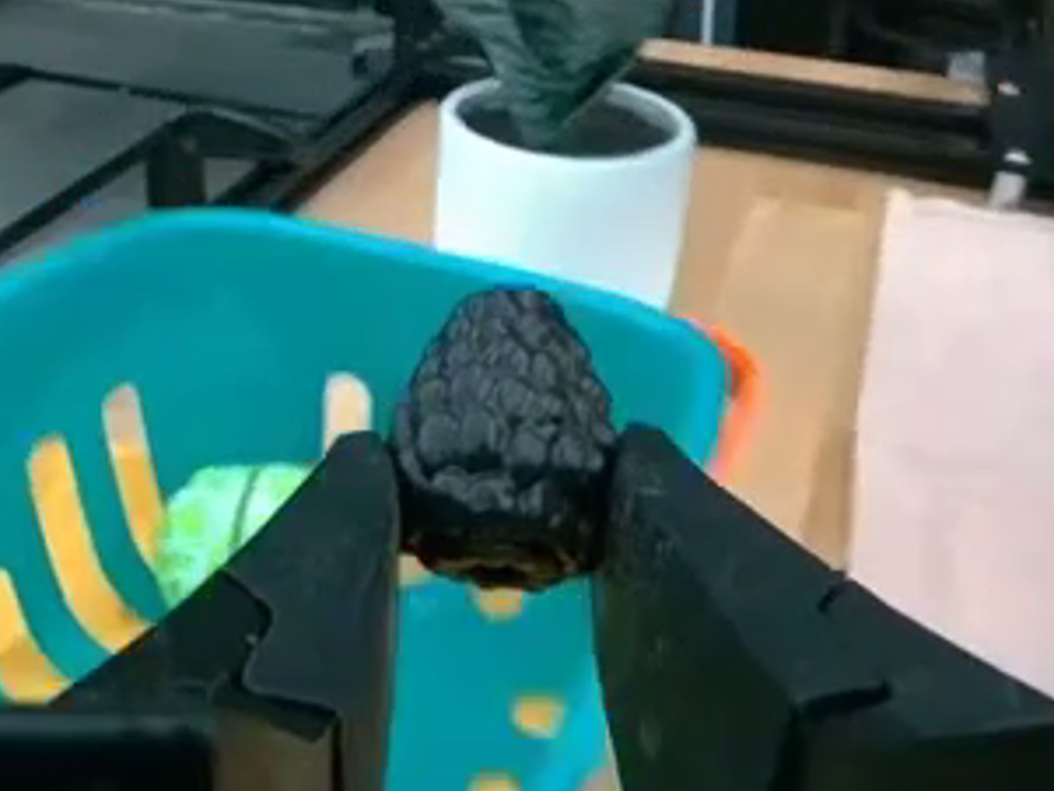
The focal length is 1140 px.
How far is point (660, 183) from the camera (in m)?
0.409
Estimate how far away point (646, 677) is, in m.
0.086
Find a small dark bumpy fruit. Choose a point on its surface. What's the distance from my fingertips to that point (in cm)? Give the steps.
Where the fingertips would meet: pixel (496, 485), depth ≈ 11.0 cm
Small dark bumpy fruit: pixel (502, 439), depth ≈ 9.5 cm
Ahead = object depth - fingertip depth = 9.5 - 11.0 = -1.5 cm
Right of the fingertips ≈ -0.1 cm
Down from the fingertips ≈ -0.6 cm
Straight-line distance = √(ahead² + right² + down²) = √((-1.5)² + (-0.1)² + (-0.6)²) = 1.6 cm
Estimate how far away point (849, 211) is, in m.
0.529
